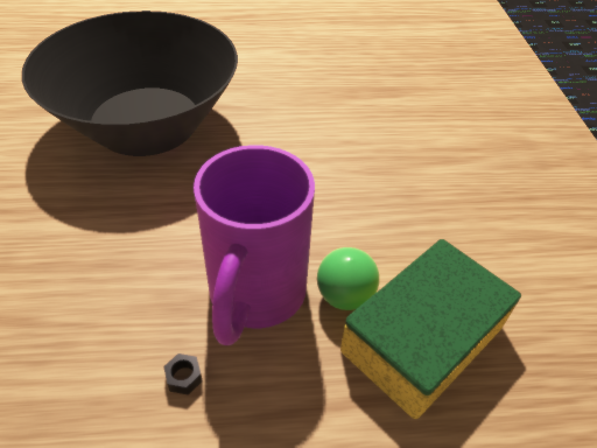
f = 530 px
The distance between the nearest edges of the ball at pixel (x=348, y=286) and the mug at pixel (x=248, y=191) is 0.6 cm.
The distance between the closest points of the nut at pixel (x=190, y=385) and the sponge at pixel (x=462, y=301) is 8.4 cm.
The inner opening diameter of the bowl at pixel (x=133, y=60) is 16.1 cm.
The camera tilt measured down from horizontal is 48 deg.
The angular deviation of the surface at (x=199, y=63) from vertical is 33 deg.
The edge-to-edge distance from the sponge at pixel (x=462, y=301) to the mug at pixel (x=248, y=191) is 3.8 cm.
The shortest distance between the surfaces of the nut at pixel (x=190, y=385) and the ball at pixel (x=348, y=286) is 8.4 cm.
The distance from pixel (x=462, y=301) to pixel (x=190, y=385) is 16.3 cm.
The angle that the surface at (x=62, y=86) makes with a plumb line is 33 deg.
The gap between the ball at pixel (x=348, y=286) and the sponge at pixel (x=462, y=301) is 0.5 cm.
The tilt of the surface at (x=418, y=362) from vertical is 90 deg.
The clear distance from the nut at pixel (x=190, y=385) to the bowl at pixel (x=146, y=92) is 16.2 cm.
